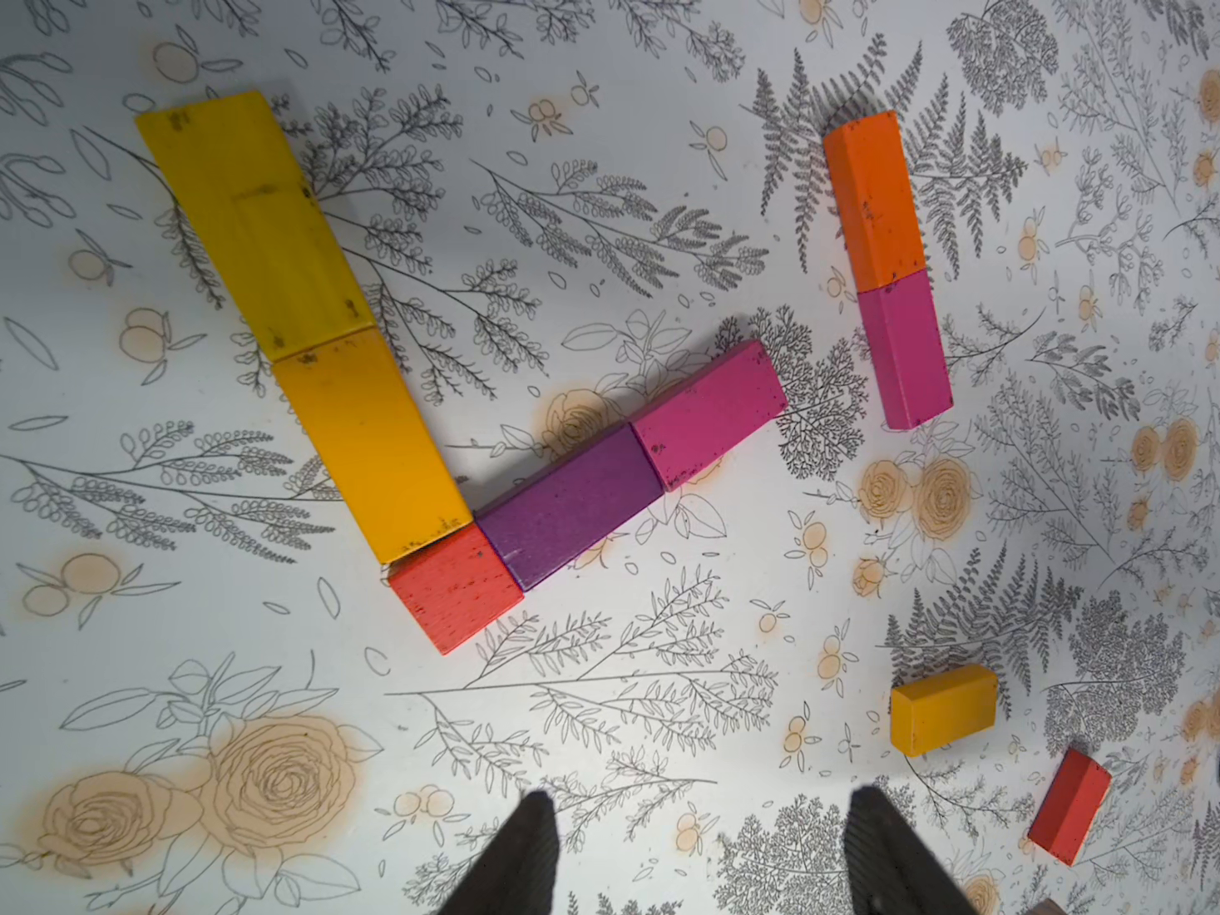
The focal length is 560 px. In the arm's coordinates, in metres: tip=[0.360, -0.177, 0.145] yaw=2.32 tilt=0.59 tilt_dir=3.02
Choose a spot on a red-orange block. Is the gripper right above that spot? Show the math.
Red-orange block: pixel (453, 588)
Where the gripper would land: (539, 610)
Error right in the image: about -0.030 m
Error up in the image: about 0.014 m
Image right, in the arm's axes = (cos(yaw), sin(yaw)) = (cos(2.32), sin(2.32)) = (-0.681, 0.732)
Image up, in the arm's axes = (-sin(yaw), cos(yaw)) = (-0.732, -0.681)
Move = error right * image right + error up * image up = -0.030 * (-0.681, 0.732) + 0.014 * (-0.732, -0.681) = (0.010, -0.031) m
Goal = tip + move = (0.360, -0.177) + (0.010, -0.031) = (0.370, -0.208) m
Length of the move = sqrt(0.010^2 + (-0.031)^2) = 0.033 m
Lined up (within 0.02 m)? 0.033 >= 0.02, so no
